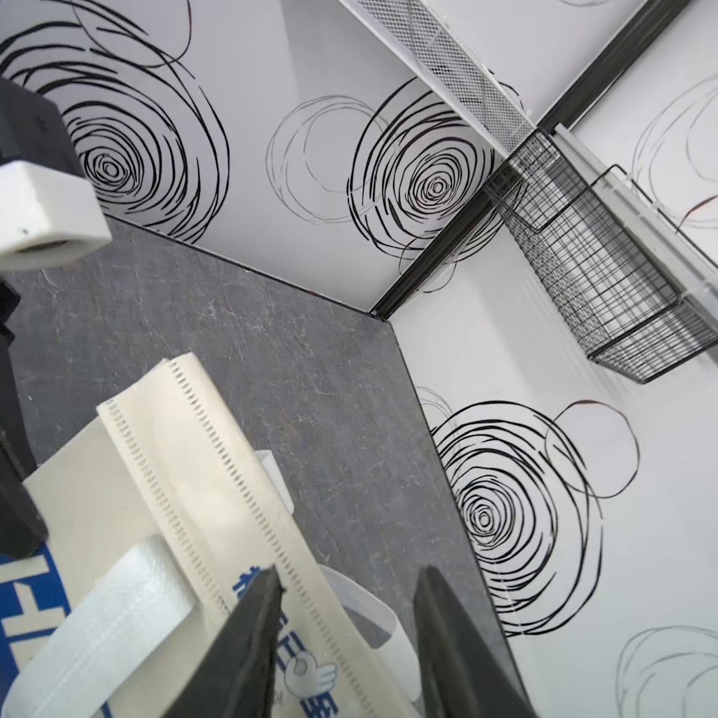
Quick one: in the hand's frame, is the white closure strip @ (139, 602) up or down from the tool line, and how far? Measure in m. Down by 0.025m
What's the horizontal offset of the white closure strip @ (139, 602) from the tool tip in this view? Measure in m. Left by 0.062m
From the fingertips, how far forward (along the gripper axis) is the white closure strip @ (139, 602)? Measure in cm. 1.2cm
